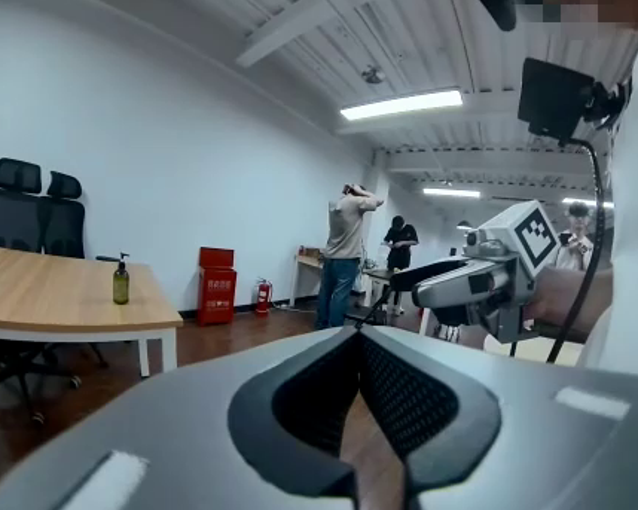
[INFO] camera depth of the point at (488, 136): 1.85 metres
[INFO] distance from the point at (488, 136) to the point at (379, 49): 1.65 metres
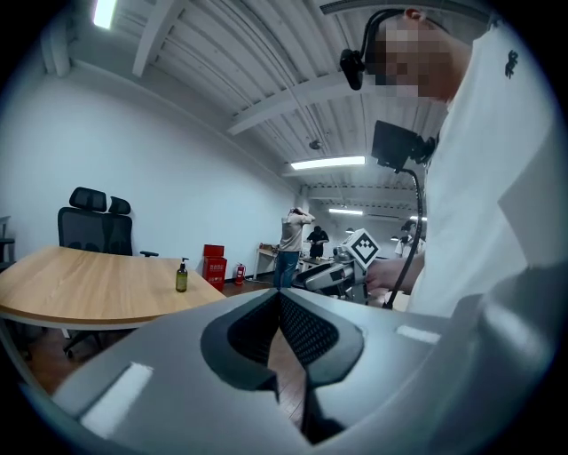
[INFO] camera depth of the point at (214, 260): 1.50 metres
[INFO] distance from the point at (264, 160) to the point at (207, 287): 2.18 metres
